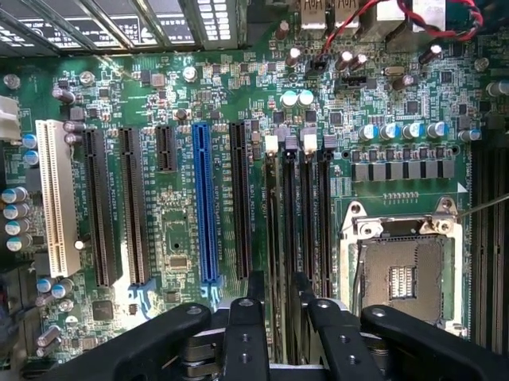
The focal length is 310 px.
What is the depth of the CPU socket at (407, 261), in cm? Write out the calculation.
Actual size ~ 7.8 cm
Edges: (339, 261), (463, 261)
Apparent size = 463 - 339 = 124 px
Depth = focal length * actual size / apparent size = 310 * 7.8 / 124 = 19.5 cm
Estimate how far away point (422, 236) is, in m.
0.188
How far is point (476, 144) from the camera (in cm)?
18.5
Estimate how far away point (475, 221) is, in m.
0.191
